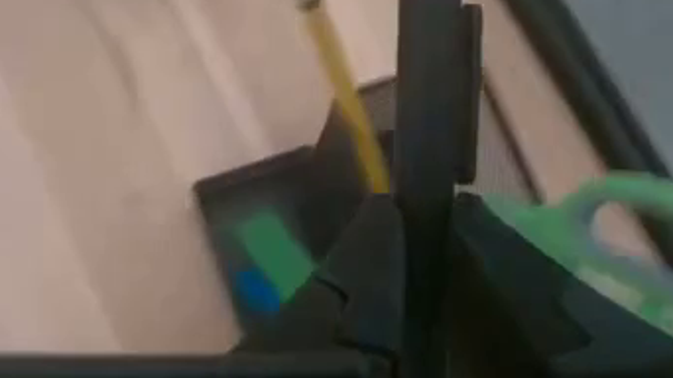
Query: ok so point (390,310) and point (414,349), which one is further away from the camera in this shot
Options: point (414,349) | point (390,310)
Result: point (414,349)
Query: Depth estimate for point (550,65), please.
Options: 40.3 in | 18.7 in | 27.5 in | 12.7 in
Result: 12.7 in
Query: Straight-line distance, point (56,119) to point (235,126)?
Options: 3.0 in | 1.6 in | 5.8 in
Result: 3.0 in
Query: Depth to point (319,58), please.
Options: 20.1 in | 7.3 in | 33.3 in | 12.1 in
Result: 12.1 in
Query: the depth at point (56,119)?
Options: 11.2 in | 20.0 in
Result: 11.2 in
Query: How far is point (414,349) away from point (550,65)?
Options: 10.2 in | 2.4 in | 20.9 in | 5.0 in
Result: 10.2 in
